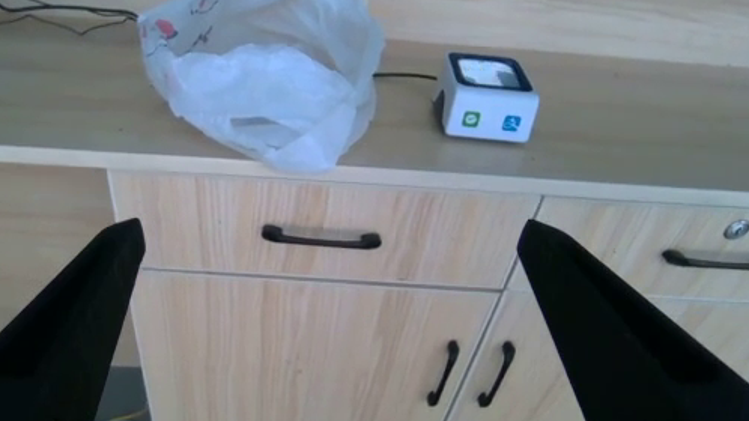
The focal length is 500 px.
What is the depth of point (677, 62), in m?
0.911
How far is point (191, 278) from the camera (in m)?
0.589
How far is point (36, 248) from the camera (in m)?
1.182
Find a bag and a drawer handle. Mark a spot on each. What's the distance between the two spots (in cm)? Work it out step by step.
Bag: pixel (260, 96), depth ≈ 44.2 cm
Drawer handle: pixel (367, 242), depth ≈ 54.2 cm
Offset in the image plane ≈ 16.6 cm
Depth offset = 54.2 - 44.2 = 10.0 cm
Distance = √(offset in the image plane² + depth offset²) = √(16.6² + 10.0²) = 19.4 cm
